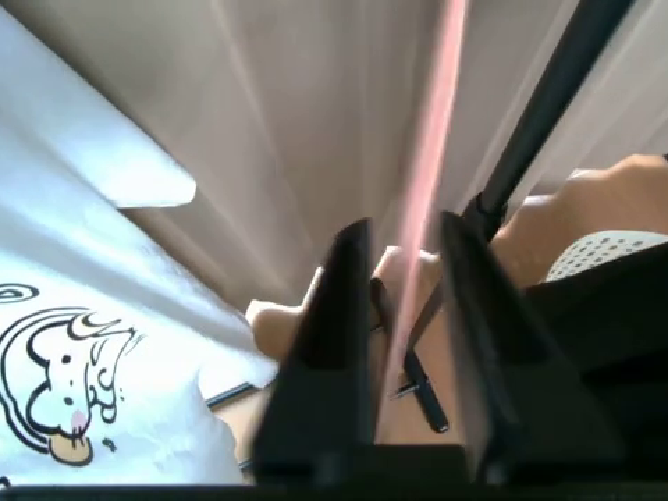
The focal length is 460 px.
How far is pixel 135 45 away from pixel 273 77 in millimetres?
168

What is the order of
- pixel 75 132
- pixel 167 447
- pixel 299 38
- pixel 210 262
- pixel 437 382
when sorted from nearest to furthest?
pixel 75 132
pixel 299 38
pixel 167 447
pixel 210 262
pixel 437 382

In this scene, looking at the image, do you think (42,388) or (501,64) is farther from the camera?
(501,64)

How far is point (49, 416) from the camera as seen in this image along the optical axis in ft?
1.210

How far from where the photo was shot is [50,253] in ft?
1.014

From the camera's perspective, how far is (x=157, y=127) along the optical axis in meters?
0.408

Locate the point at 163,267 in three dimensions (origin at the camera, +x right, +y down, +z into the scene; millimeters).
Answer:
(-177, 18, 493)

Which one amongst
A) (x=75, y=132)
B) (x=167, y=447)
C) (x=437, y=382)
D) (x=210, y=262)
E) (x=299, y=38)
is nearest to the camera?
(x=75, y=132)

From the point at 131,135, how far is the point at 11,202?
0.386ft

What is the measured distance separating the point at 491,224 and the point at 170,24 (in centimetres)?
29.6

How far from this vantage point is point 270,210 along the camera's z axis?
702 millimetres

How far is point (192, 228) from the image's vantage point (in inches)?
22.63

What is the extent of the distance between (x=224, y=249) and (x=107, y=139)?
30.9 centimetres

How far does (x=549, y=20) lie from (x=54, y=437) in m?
0.629

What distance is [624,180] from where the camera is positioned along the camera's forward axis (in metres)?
1.228

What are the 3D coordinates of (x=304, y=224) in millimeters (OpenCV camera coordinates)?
(-52, -50, 858)

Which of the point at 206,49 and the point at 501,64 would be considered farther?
the point at 501,64

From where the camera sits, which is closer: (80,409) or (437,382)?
(80,409)

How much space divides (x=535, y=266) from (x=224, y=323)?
2.822 feet

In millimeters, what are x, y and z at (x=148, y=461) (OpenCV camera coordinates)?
(-193, 221, 492)

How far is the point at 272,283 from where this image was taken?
881 mm

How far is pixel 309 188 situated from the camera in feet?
2.402

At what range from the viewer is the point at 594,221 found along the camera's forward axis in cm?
118.6
